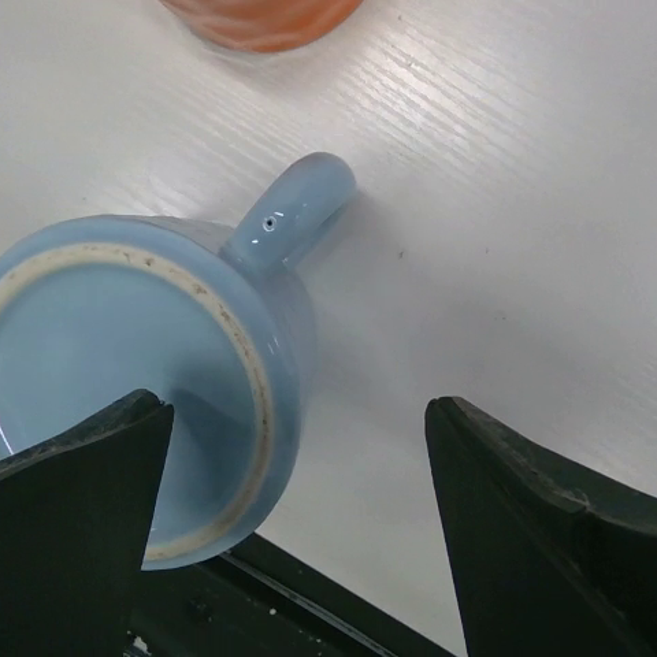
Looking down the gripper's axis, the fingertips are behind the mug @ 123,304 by 1.5 centimetres.
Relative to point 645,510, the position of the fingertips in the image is higher.
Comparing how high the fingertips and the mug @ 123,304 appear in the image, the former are lower.
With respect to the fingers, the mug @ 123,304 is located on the left.
